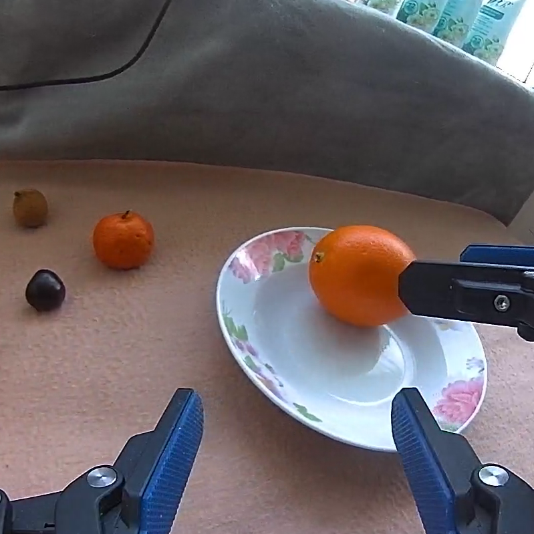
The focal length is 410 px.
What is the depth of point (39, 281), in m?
0.20
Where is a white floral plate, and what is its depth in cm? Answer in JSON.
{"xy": [337, 375], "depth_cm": 24.2}
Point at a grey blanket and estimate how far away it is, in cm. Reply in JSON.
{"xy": [258, 71], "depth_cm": 29.2}
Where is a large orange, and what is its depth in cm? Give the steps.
Pixel: (355, 267)
Edge pixels: (353, 324), (366, 226)
Apparent span = sqrt((366 - 353)**2 + (324 - 226)**2) = 99 px
Real span ~ 6.2 cm
Distance from the camera = focal length * real span / apparent span = 410 * 6.2 / 99 = 25.7 cm
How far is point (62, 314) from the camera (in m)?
0.21
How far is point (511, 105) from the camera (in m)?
0.39
